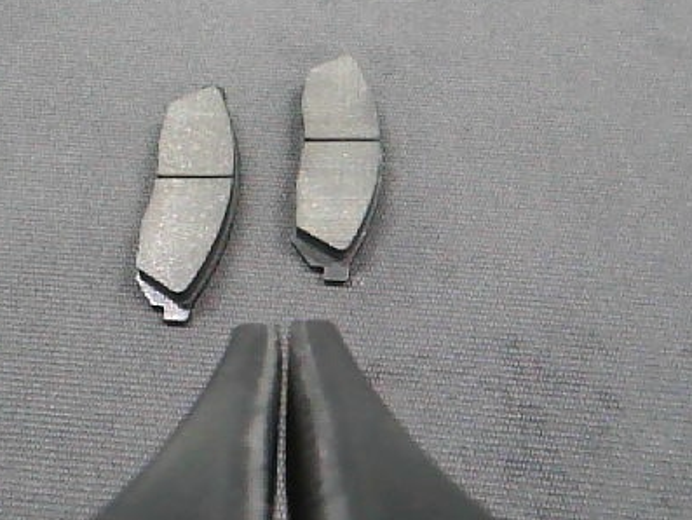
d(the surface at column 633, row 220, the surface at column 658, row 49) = 100 millimetres.
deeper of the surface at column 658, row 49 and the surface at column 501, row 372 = The surface at column 658, row 49.
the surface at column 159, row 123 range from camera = 387 millimetres.
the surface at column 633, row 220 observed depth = 369 millimetres.
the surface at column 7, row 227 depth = 358 millimetres.
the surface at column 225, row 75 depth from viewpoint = 402 millimetres.
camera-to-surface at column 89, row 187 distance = 369 millimetres.
